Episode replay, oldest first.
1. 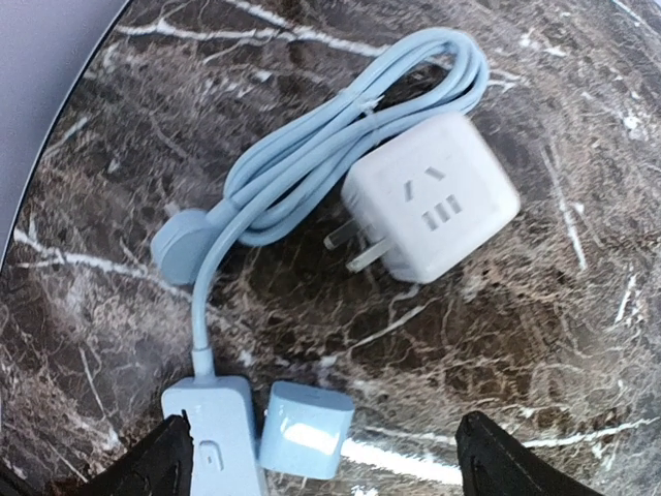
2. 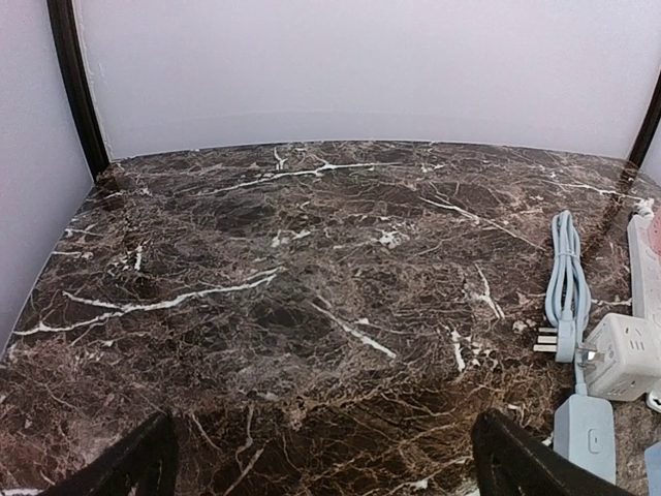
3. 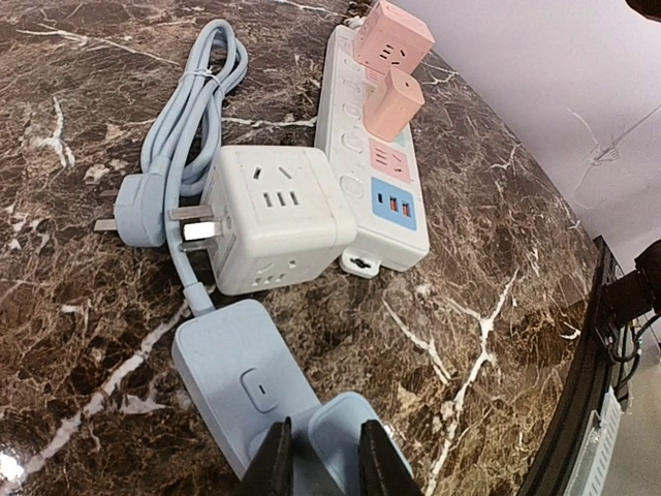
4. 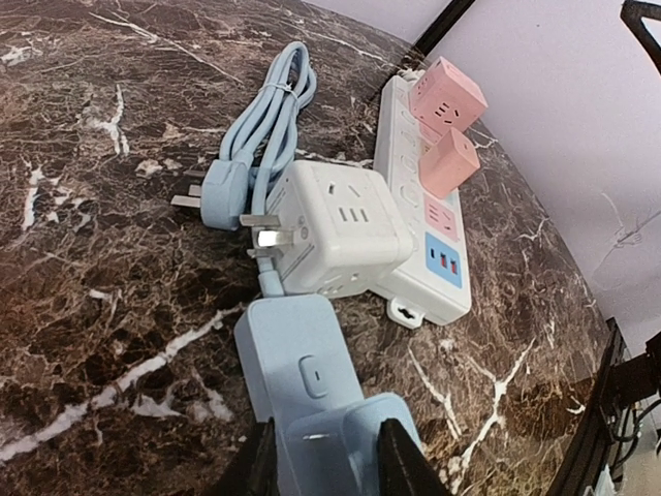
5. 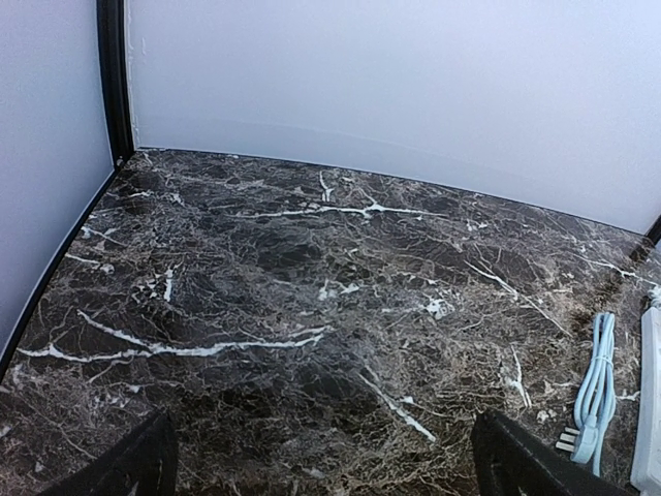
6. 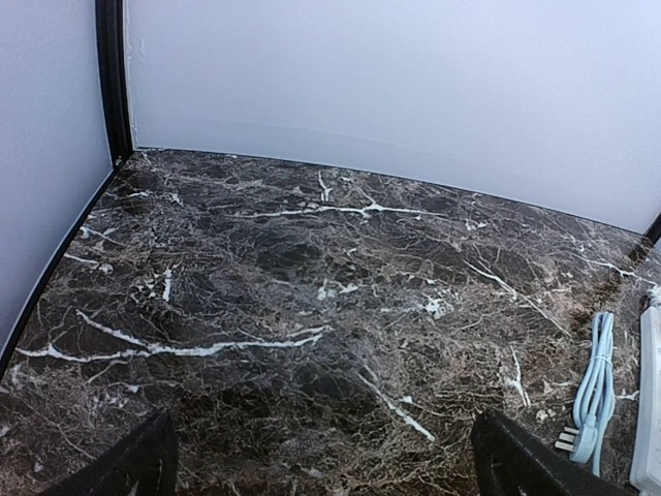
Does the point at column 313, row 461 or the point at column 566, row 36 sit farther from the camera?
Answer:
the point at column 566, row 36
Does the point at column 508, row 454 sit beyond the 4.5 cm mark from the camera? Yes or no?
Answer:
yes
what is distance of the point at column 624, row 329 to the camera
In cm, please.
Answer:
37.2 cm
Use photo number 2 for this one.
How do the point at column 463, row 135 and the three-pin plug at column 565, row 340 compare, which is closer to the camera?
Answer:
the three-pin plug at column 565, row 340
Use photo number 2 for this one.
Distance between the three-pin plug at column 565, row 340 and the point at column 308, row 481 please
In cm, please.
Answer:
22.1 cm
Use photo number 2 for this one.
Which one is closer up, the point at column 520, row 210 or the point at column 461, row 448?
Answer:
the point at column 461, row 448
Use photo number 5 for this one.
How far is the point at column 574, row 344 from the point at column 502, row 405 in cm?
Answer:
15.3 cm
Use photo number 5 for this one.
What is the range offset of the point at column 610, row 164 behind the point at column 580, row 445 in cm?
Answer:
30.2 cm
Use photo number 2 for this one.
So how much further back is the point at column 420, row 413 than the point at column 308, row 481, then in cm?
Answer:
3.5 cm
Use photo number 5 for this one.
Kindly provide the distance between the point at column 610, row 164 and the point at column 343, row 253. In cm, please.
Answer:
58.9 cm
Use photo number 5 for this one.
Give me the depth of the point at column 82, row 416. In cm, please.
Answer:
20.6 cm
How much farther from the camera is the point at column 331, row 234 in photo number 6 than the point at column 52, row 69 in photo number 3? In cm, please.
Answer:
21.3 cm
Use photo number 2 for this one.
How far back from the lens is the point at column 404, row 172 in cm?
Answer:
47.5 cm
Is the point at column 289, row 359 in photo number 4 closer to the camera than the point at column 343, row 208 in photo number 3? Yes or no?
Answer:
yes
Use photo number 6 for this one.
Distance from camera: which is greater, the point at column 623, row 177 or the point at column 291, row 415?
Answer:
the point at column 623, row 177
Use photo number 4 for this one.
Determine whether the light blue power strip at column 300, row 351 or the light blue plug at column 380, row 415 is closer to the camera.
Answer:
the light blue plug
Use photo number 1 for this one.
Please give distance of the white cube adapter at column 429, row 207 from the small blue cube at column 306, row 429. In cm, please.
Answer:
11.6 cm
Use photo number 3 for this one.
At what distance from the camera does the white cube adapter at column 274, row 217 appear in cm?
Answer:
14.3 cm
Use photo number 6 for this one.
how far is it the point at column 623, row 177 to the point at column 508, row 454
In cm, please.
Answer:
77.6 cm
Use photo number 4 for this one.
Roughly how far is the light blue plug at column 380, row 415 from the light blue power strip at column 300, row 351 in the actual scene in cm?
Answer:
5.0 cm
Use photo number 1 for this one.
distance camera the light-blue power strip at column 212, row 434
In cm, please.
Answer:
15.2 cm
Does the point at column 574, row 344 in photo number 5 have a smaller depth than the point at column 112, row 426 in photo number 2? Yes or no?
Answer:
no
